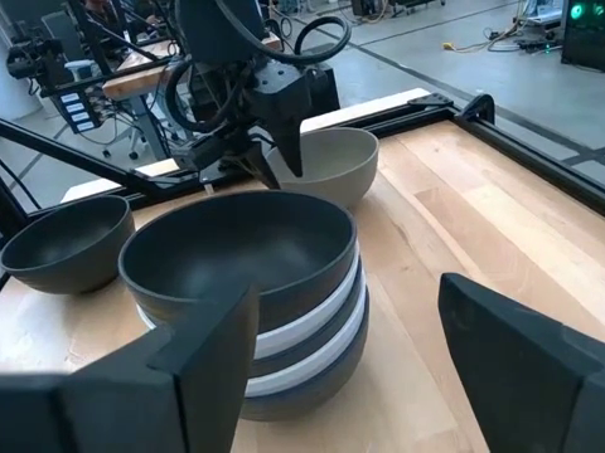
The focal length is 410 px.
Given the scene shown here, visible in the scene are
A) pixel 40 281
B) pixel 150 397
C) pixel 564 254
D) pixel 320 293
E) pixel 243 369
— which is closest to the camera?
pixel 150 397

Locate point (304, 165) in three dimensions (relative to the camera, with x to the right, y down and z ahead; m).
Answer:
(0.003, -0.086, 0.572)

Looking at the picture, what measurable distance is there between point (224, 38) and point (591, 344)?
33.1 centimetres

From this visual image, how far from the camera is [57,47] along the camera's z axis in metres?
1.744

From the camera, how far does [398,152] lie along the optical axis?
627 mm

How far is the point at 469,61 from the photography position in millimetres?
3367

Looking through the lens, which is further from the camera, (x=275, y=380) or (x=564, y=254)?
(x=564, y=254)

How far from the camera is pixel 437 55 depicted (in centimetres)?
363.9

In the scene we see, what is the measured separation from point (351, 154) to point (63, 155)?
431mm

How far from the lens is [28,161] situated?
3.393 m

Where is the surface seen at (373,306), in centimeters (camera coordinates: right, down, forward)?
(6.8, 7.6, 38.3)

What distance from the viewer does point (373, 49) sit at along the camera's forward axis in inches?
169.06

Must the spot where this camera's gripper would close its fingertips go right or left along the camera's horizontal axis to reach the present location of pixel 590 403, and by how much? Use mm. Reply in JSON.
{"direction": "right", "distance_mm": 24}

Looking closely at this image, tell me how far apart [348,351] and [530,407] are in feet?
0.658

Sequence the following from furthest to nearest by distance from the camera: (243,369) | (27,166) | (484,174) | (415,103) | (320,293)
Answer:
(27,166) > (415,103) > (484,174) > (320,293) > (243,369)

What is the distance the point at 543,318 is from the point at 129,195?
2.262 ft

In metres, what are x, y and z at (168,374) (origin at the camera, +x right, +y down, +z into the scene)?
(-0.019, 0.021, 0.058)

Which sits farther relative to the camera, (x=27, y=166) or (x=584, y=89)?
(x=27, y=166)

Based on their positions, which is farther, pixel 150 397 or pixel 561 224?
pixel 561 224

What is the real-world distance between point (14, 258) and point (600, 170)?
2.145 meters

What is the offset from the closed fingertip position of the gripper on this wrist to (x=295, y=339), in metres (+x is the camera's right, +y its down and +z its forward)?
(-0.018, 0.047, 0.126)

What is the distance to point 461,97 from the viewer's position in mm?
2779

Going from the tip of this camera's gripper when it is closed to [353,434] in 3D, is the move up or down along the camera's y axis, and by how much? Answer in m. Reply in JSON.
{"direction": "down", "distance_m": 0.131}

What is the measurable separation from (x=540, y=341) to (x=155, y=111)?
2.183 m

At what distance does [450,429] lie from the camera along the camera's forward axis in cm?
27.4

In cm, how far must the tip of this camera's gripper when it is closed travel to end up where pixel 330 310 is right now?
13.8

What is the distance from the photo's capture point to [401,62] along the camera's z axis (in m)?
3.705
